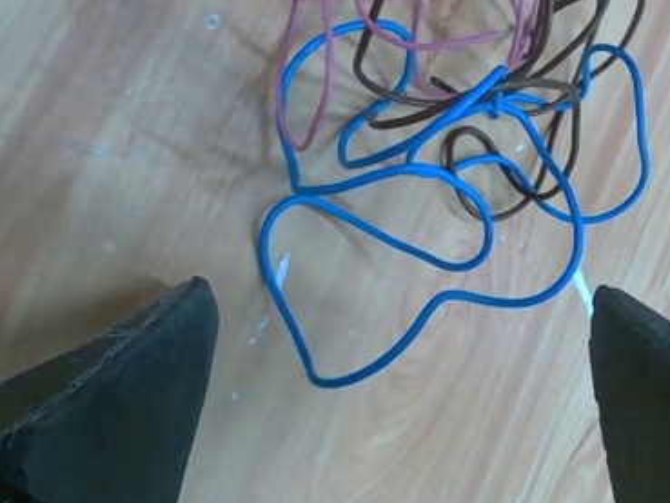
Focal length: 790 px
In camera coordinates, the spot at pixel x=603, y=71 has a depth of 22.2 cm.
The range from the camera to the spot at pixel x=418, y=453 is 20.1 cm.
Straight-line distance, the spot at pixel x=458, y=391 to the spot at pixel x=418, y=453: 1.9 cm.
In the depth comparison of the spot at pixel x=385, y=418 and the spot at pixel x=171, y=502, the closer one is the spot at pixel x=171, y=502.
Measured from the camera, the spot at pixel x=117, y=434 is 10.3 cm away.
distance from the spot at pixel x=487, y=300 to the spot at pixel x=171, y=502 is roughly 10.5 cm
